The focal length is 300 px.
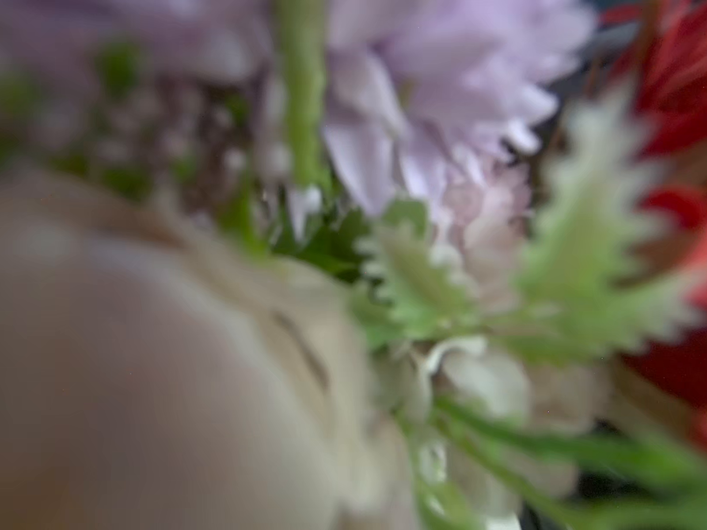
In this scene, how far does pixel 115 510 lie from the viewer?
43mm

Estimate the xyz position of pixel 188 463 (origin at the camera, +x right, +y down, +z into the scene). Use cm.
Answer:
(-2.5, 2.9, 4.6)

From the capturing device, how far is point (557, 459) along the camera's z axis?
7.2 cm

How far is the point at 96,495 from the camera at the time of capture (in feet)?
0.14

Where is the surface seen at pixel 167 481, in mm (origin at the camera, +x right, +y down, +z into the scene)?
(-28, 30, 45)

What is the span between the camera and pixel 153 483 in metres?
0.04

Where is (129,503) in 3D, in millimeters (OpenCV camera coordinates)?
(-32, 32, 43)

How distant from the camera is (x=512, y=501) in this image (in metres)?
0.08

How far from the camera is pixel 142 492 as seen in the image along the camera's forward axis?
4.4cm

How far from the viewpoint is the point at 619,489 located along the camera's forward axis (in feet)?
0.27

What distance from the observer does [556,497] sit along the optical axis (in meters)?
0.07

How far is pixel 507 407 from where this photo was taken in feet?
0.26
